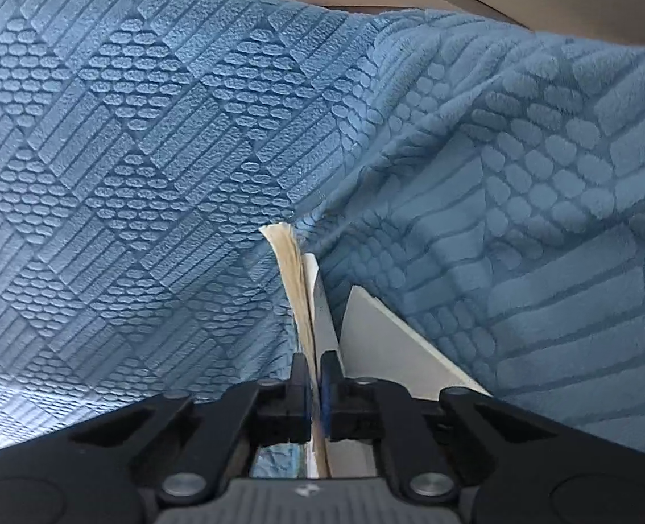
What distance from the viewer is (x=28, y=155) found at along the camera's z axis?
0.22 metres

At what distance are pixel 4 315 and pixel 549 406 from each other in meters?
0.37

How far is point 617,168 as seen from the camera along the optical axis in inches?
3.45

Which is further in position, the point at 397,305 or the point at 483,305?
the point at 397,305

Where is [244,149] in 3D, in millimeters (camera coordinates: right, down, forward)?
(-50, -73, 263)

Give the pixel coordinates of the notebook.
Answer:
(297,280)

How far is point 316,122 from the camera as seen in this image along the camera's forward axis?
0.26 meters

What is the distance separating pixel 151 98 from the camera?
0.751 ft

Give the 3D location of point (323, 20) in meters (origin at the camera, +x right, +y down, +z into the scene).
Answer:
(0.002, -0.145, 0.222)

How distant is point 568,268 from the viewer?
0.339ft

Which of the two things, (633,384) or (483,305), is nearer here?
(633,384)

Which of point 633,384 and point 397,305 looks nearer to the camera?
point 633,384

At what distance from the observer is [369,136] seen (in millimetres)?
223

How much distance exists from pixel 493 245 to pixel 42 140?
10.44 inches

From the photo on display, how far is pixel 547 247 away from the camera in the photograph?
4.35 inches

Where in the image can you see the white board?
[388,343]

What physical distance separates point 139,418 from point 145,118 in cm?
21.1

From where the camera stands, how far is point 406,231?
182 millimetres

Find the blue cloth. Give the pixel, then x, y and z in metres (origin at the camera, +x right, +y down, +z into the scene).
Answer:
(75, 166), at (-0.162, -0.064, 0.237)

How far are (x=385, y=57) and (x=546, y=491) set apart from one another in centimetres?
21.4
